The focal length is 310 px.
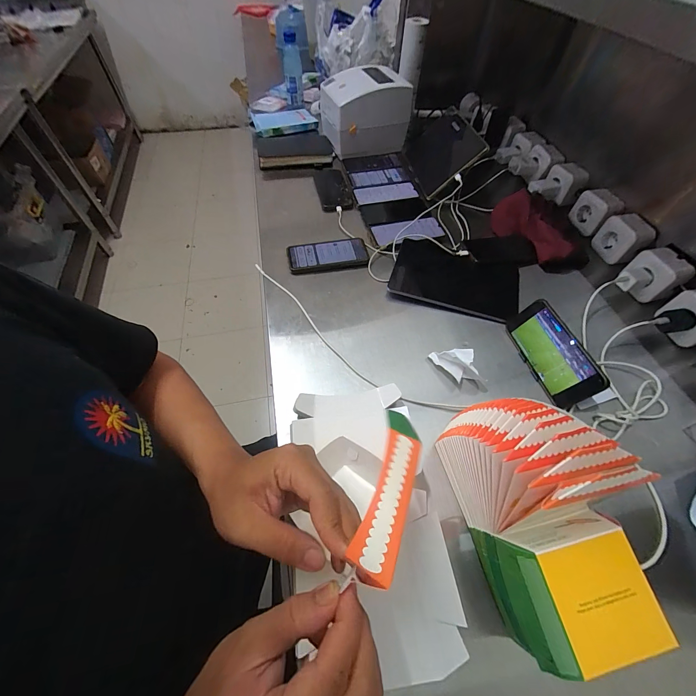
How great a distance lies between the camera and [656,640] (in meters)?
0.26

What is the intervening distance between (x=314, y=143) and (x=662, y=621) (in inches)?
47.73

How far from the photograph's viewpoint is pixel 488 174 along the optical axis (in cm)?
90.0

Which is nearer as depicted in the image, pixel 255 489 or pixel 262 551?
pixel 262 551

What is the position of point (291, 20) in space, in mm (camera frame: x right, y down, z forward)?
(-282, -1630, 1539)

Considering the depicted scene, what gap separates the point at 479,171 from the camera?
91.1cm

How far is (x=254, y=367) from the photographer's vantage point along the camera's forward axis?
4.929 ft

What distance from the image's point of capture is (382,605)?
35.2 centimetres

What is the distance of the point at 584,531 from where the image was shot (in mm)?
295

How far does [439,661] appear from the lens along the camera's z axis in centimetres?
31.4

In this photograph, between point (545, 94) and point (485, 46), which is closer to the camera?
point (485, 46)

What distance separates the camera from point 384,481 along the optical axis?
23.8cm

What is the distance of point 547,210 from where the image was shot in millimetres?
725

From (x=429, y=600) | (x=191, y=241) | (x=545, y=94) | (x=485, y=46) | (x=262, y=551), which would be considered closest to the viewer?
(x=262, y=551)

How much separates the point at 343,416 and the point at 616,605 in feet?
1.11

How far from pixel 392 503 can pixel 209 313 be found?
1678 mm

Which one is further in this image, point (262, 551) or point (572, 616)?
point (572, 616)

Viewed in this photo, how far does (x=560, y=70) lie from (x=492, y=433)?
140.2 cm

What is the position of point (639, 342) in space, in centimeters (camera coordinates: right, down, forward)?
(58.4, -1.1, 62.0)

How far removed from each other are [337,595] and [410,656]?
0.21 m

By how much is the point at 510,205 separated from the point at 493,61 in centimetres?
72.5

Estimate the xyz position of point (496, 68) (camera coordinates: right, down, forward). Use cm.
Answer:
(52.3, -98.5, 108.9)

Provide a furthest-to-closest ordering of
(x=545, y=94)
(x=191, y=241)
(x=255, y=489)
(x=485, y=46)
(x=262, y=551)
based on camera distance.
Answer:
(x=191, y=241) > (x=545, y=94) > (x=485, y=46) > (x=255, y=489) > (x=262, y=551)
